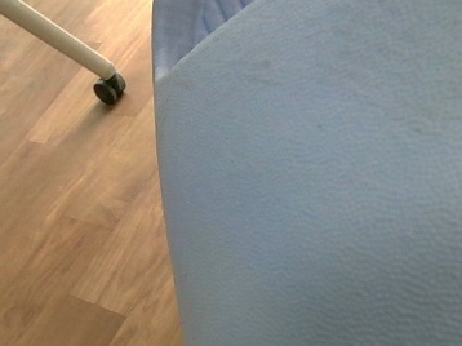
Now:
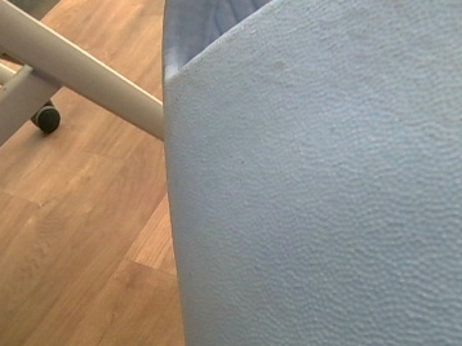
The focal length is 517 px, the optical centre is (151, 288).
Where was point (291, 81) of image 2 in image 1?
moved
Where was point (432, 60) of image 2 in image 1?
moved
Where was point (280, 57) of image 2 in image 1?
moved
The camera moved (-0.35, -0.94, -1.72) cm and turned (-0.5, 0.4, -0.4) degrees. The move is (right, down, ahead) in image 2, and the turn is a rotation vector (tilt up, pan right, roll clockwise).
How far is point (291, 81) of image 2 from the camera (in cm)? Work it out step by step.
Match in image 1: it moved, so can't triangulate
Depth by eye: about 6.6 cm
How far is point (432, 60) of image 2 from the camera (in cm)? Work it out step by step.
Match in image 1: it moved, so can't triangulate
Depth by eye: about 5.7 cm
